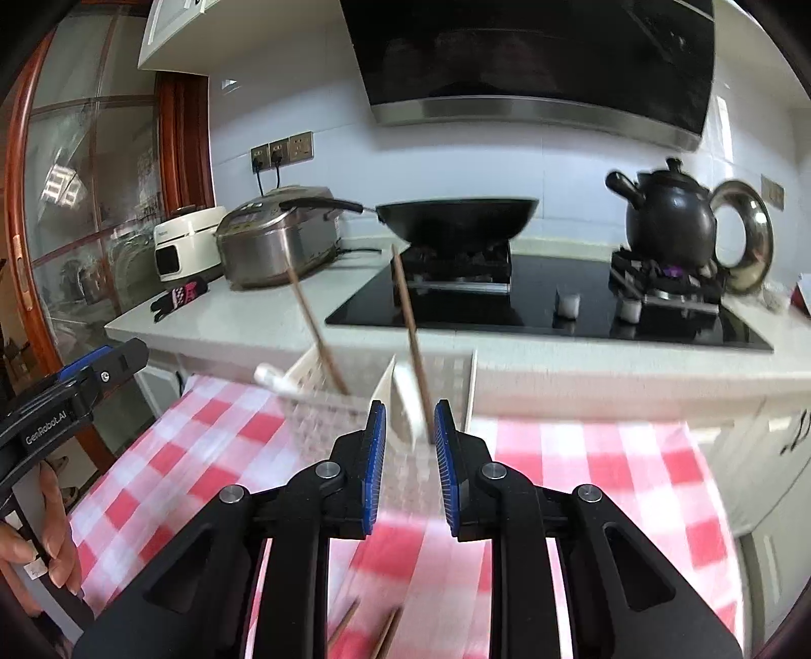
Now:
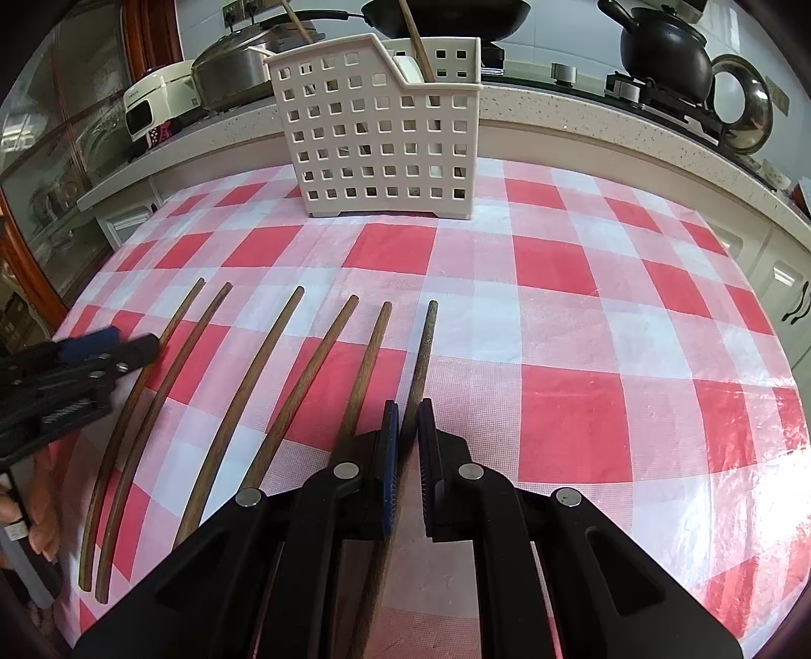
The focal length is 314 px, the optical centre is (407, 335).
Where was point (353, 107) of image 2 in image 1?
hidden
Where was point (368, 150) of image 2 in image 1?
hidden
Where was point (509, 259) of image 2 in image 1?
[476, 567]
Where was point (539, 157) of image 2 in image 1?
[532, 415]
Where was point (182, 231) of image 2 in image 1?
[210, 456]
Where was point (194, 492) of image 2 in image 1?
out of view
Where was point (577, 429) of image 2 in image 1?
out of view
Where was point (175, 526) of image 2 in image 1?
out of view
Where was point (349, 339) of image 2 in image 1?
[355, 627]
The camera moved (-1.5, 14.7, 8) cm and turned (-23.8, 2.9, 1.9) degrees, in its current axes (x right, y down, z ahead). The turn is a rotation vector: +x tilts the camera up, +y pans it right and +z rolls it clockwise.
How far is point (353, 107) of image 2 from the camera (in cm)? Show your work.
In image 1: hidden, so can't triangulate
Estimated depth ~ 17.0 cm
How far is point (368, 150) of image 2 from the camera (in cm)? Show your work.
In image 1: hidden, so can't triangulate
Estimated depth ~ 19.9 cm
